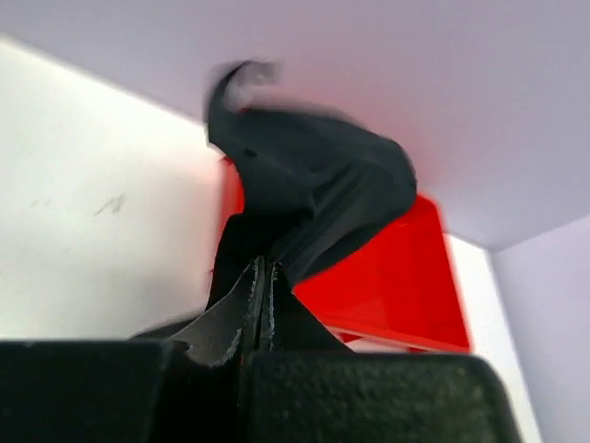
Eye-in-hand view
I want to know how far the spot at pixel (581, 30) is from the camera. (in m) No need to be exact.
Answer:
0.51 metres.
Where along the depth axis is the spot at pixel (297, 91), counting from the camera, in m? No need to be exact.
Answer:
0.57 metres.
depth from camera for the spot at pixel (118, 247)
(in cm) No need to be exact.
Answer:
46 centimetres.
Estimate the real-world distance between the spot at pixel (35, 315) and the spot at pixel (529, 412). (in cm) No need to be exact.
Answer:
90 centimetres.
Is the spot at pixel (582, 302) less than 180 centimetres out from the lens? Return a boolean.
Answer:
True
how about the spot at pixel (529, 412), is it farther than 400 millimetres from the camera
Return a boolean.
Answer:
True
